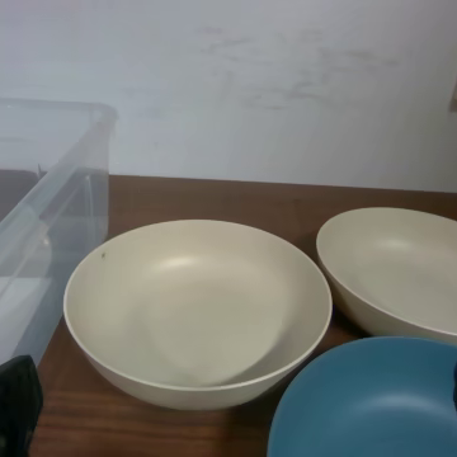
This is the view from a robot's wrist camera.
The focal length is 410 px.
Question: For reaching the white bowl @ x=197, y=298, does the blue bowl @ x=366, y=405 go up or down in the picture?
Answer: up

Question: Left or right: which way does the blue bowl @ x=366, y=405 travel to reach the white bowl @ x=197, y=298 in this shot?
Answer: left

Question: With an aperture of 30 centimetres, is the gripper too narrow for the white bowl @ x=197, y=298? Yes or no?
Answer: no

